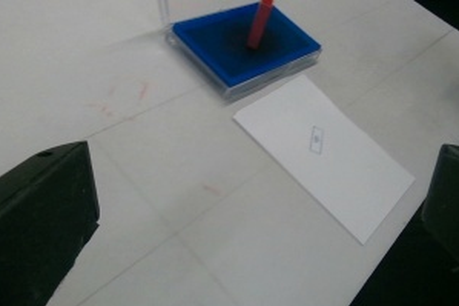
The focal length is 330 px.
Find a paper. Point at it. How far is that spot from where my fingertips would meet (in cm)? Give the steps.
Where the fingertips would meet: pixel (252, 170), depth ~ 10.8 cm
Paper: pixel (332, 157), depth ~ 28.3 cm
Ahead = object depth - fingertip depth = 28.3 - 10.8 = 17.5 cm
Right of the fingertips ~ 7.5 cm
Down from the fingertips ~ -1.8 cm
Straight-line distance = sqrt(ahead**2 + right**2 + down**2) = sqrt(17.5**2 + 7.5**2 + (-1.8)**2) = 19.1 cm
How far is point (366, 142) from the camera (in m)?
0.306
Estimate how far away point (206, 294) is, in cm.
19.3
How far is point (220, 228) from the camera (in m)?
0.218
